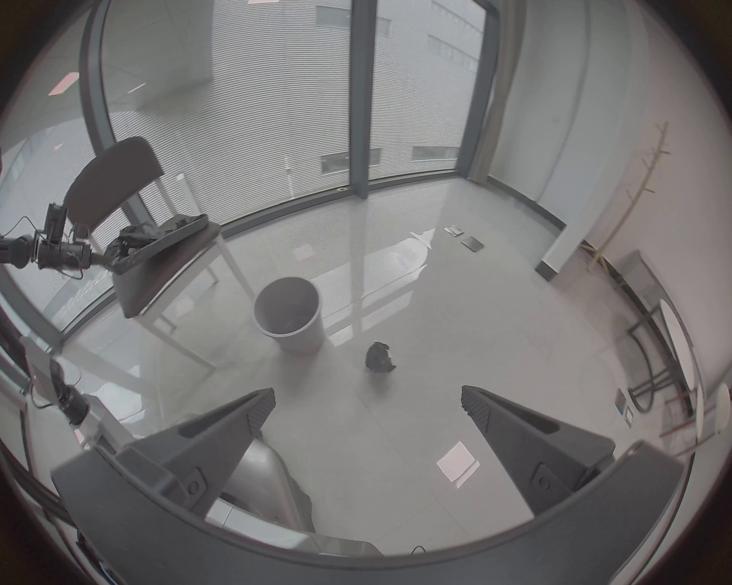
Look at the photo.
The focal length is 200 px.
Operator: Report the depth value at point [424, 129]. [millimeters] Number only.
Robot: 1459
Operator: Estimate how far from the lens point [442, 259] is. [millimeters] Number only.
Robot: 1095
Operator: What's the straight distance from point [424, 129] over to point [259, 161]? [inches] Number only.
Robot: 57.3
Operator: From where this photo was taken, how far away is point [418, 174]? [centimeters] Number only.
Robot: 177.5
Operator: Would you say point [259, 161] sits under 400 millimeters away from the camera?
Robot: no
